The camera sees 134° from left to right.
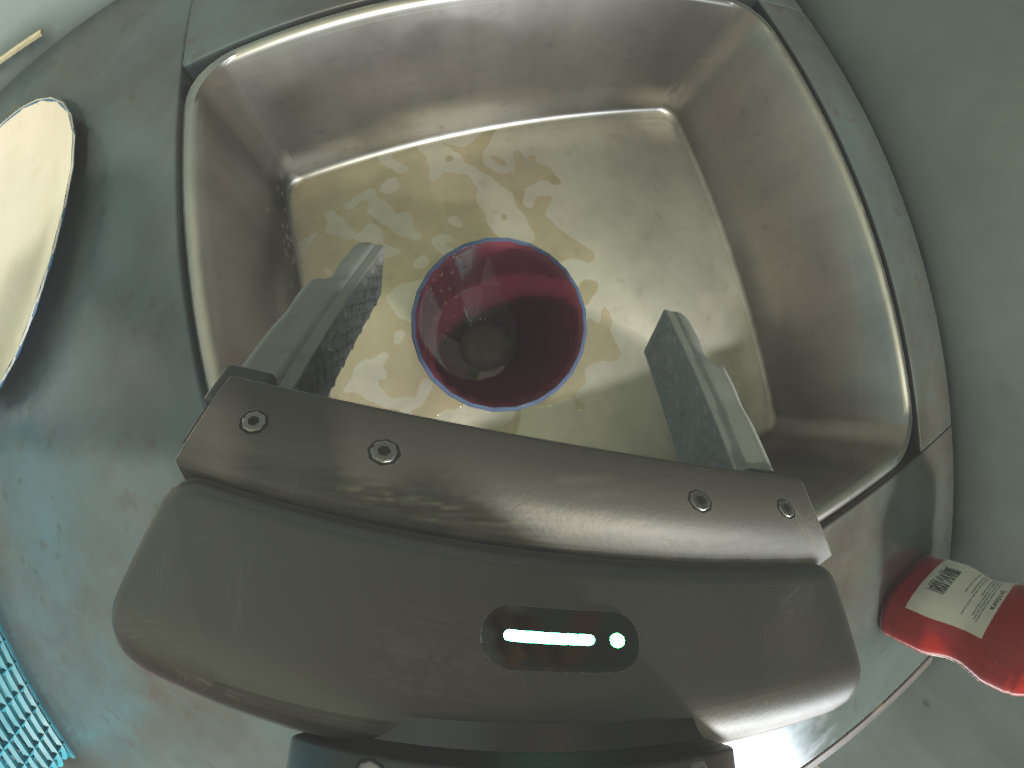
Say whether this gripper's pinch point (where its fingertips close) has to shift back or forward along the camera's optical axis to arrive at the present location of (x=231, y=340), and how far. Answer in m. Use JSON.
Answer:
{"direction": "forward", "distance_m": 0.028}

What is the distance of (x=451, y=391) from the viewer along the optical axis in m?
0.215

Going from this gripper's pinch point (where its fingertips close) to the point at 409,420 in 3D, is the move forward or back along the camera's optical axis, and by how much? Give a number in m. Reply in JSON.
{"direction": "back", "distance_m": 0.084}

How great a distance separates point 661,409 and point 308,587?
343mm

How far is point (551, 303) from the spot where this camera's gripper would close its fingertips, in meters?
0.112

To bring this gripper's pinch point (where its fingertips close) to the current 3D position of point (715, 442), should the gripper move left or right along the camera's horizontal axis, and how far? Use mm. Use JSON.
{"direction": "right", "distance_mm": 48}

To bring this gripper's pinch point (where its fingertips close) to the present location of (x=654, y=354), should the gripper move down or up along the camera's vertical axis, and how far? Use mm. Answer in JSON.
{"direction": "down", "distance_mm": 19}

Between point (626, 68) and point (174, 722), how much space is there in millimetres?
557

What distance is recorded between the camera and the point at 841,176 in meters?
0.213

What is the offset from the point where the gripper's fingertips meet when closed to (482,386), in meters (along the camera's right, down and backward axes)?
(-0.024, 0.031, -0.141)

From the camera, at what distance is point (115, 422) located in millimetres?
151

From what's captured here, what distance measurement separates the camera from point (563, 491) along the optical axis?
0.062 m

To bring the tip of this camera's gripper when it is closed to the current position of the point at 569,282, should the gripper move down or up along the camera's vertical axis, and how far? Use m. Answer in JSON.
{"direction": "up", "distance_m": 0.024}

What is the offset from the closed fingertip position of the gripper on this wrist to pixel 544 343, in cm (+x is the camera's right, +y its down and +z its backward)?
(1.7, 0.3, -13.5)

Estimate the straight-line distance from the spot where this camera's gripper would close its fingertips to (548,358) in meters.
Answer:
0.120

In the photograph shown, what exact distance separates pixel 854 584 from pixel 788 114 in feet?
1.077

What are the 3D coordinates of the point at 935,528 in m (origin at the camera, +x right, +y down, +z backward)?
(0.335, 0.114, -0.218)

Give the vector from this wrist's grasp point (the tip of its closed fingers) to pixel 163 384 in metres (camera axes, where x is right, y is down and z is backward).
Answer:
(-0.162, 0.030, -0.006)

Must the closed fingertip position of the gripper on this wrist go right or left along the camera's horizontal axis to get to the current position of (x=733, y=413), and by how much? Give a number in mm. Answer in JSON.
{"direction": "right", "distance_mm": 56}

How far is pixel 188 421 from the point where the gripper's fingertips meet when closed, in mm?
154
